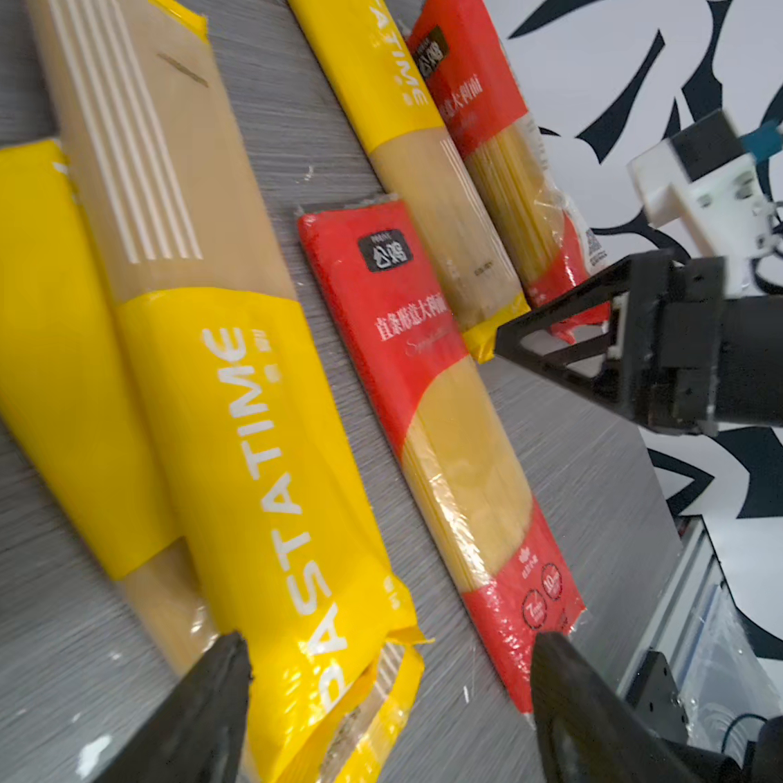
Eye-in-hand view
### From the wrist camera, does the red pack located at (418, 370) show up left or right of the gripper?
right

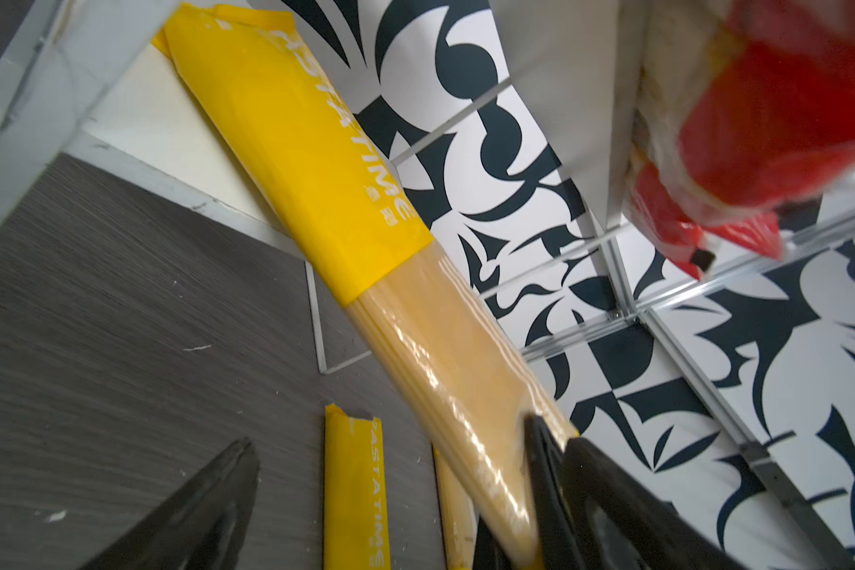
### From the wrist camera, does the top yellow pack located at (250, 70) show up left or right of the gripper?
left

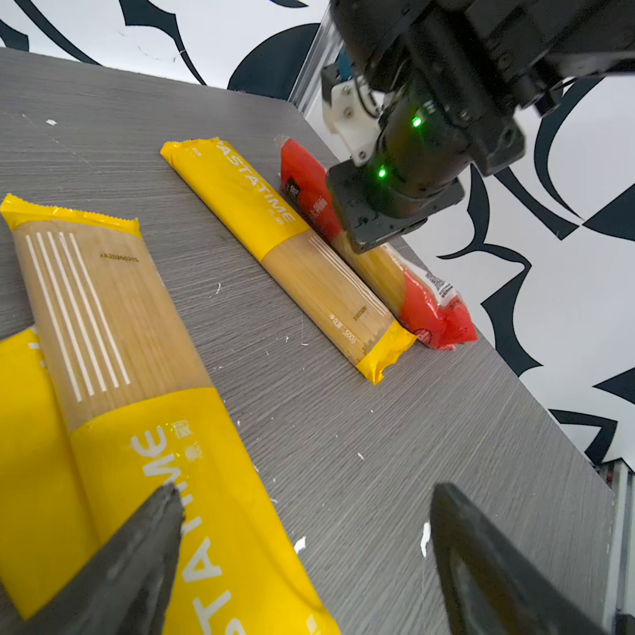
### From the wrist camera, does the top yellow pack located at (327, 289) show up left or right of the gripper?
right

